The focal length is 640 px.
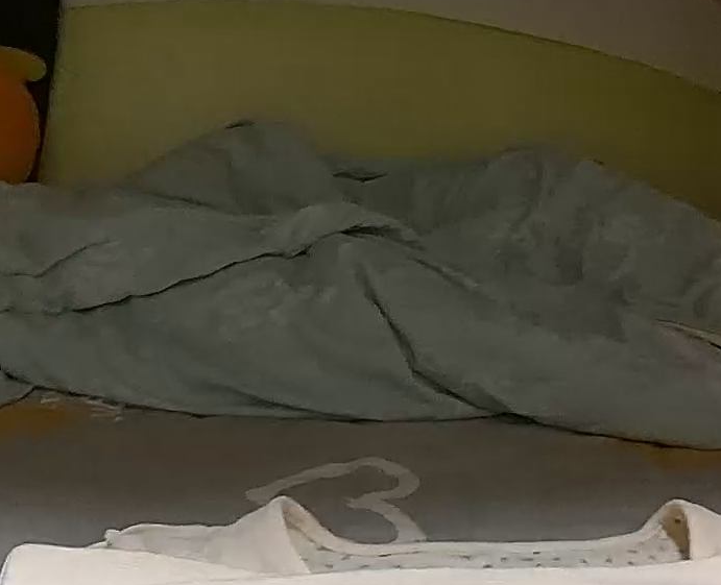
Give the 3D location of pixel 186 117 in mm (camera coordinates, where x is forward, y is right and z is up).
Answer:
(1009, -269, 298)

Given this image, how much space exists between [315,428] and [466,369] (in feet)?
0.467

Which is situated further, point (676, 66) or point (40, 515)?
point (676, 66)

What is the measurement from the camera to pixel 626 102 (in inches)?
47.37

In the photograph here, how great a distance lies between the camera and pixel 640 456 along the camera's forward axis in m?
0.501

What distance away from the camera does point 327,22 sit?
105.5 cm

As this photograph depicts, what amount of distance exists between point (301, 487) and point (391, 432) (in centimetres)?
13.6

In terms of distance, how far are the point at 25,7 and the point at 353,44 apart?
1.792 ft

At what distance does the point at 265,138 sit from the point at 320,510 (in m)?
0.682

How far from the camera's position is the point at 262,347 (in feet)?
1.817

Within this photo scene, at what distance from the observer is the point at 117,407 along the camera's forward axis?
0.511 meters

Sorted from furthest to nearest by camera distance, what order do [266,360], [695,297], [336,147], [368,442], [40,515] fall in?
[336,147] > [695,297] > [266,360] > [368,442] > [40,515]

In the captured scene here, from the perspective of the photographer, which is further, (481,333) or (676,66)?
(676,66)

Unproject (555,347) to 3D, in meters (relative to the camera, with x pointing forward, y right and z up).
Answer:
(0.550, 0.173, -0.041)

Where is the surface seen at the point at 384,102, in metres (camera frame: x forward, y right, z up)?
(1.082, 0.051, 0.330)

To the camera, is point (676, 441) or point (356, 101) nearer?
point (676, 441)

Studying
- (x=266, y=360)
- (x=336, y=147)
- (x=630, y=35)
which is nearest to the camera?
(x=266, y=360)

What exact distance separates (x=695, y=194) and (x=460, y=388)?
3.318 feet

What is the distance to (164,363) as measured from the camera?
1.770 feet

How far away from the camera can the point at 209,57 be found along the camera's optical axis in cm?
101.4

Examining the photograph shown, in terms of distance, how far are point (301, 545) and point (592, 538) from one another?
0.600 feet

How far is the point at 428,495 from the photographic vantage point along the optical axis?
39.8 centimetres

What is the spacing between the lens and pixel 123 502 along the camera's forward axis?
0.336 metres
